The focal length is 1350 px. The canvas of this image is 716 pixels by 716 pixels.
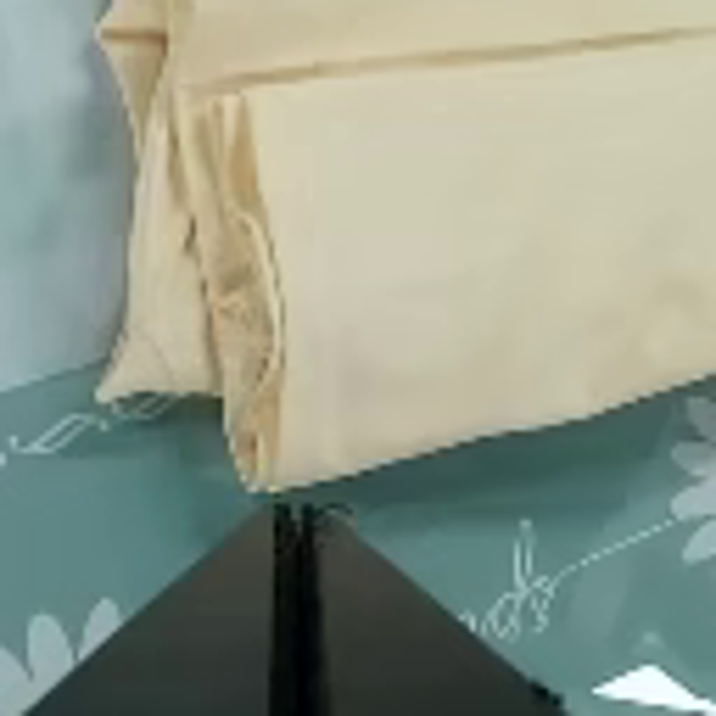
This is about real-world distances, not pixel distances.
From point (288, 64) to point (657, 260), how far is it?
130 mm

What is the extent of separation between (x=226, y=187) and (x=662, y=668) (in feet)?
0.93

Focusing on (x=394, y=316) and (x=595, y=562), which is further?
(x=595, y=562)

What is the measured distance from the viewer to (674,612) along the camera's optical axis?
1.791 feet

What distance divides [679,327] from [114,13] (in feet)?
0.67

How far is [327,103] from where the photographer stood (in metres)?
0.39

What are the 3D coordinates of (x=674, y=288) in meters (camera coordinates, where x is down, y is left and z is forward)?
(-0.022, -0.099, 0.427)

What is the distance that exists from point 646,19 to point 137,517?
22.6 centimetres

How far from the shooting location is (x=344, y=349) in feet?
1.27

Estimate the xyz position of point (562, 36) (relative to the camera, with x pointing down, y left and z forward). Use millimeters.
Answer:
(-99, -63, 414)

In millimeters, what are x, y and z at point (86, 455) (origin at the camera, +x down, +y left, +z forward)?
(31, 86, 423)

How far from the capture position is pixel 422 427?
40.0 centimetres

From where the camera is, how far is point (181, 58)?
38.9 centimetres

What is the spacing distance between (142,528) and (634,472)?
8.08 inches

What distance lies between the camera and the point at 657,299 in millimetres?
425

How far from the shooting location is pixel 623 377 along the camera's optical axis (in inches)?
16.72

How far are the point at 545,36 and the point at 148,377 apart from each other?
160mm

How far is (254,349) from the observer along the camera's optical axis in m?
0.39

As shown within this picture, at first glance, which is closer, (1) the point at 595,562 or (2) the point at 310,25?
(2) the point at 310,25

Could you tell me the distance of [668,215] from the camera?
0.42 metres
